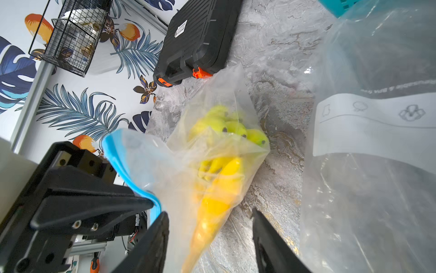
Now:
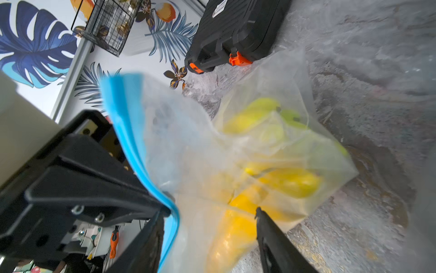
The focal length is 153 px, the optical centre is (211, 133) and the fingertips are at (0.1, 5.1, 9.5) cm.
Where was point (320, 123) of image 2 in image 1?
[260, 119]
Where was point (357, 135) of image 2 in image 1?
[284, 123]
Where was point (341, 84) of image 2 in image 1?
[272, 88]
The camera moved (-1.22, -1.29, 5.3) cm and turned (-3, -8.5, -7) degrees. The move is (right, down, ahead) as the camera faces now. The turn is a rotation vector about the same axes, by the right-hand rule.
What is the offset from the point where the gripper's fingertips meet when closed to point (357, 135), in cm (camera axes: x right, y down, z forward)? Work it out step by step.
Same point in image 1: (284, 123)
Lens distortion: small
With the camera's turn undone = (284, 123) rotated by (3, 8.5, 7) degrees = (316, 125)
Disparity in x = 316 - 357 = -41 px
Pixels from centre = 316 - 211 = 105 px
Depth = (focal length * move right - pixels from centre * move ahead) / disparity = (153 * (-1.22) - 105 * 5.3) / (-41) = (-186.66 - 556.5) / (-41) = -743.16 / (-41) = 18.1 cm
Right of the camera = (x - centre x) * depth / focal length = (357 - 211) * 18.1 / 153 = 17.3 cm
Down from the camera = (y - centre y) * depth / focal length = (135 - 133) * 18.1 / 153 = 0.2 cm
Offset = (right, down, depth) - fingertips = (17.3, 0.2, 18.1) - (0.1, 5.1, 9.5) = (17.2, -4.9, 8.6) cm
Would the fingertips close on that exact spot? no
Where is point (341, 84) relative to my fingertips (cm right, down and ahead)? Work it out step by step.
Same point in image 1: (272, 88)
Lens distortion: small
With the camera's turn undone = (272, 88) rotated by (3, 8.5, 7) degrees = (308, 85)
Disparity in x = 308 - 341 = -33 px
Pixels from centre = 308 - 211 = 97 px
Depth = (focal length * move right - pixels from centre * move ahead) / disparity = (153 * (-1.22) - 97 * 5.3) / (-33) = (-186.66 - 514.1) / (-33) = -700.76 / (-33) = 21.2 cm
Right of the camera ≈ 18.2 cm
Down from the camera ≈ -6.4 cm
Offset = (right, down, depth) - fingertips = (18.2, -6.4, 21.2) - (0.1, 5.1, 9.5) = (18.1, -11.5, 11.7) cm
Would the fingertips close on that exact spot? no
